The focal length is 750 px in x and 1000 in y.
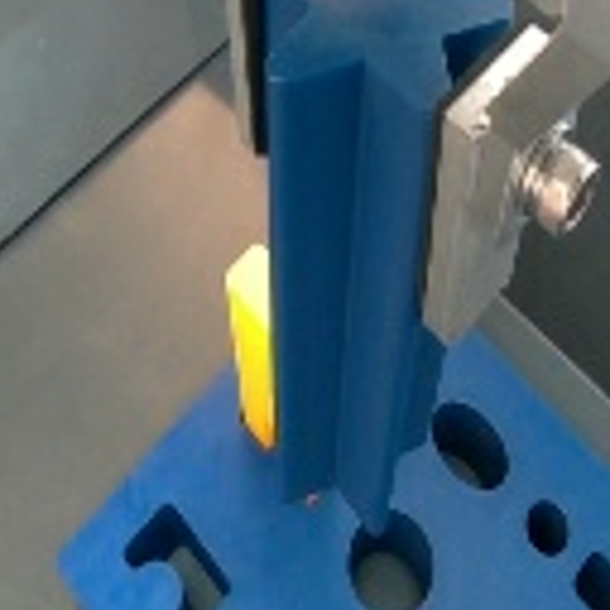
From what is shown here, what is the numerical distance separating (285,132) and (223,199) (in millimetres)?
419

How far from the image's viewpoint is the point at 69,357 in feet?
1.587

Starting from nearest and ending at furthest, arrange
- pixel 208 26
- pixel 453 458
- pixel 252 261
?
pixel 252 261 < pixel 453 458 < pixel 208 26

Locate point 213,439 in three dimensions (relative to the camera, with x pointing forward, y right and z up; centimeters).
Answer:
(40.4, -4.9, -5.4)

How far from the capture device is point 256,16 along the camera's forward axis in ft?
0.476

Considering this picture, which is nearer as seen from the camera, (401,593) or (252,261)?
(252,261)

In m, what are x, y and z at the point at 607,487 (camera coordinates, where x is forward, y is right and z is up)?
(0.387, 0.160, -0.072)

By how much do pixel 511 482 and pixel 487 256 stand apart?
292mm

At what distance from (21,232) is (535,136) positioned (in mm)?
480

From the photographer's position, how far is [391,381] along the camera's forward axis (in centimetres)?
14.5

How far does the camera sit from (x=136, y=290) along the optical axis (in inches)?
19.83

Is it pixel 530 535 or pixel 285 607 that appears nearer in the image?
pixel 285 607

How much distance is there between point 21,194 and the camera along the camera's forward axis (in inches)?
20.58

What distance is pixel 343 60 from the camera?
0.119 meters

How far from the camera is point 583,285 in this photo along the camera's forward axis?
1.481 ft

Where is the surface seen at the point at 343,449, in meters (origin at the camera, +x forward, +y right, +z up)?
(0.172, 0.009, -0.025)

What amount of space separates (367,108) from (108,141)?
460mm

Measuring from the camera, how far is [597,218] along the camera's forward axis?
42.8 centimetres

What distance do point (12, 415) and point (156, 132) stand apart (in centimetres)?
18.9

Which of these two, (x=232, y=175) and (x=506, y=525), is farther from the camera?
(x=232, y=175)

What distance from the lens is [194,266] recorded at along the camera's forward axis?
0.511m

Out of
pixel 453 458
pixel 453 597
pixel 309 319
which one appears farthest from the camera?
pixel 453 458

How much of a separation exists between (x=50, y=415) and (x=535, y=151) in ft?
1.361
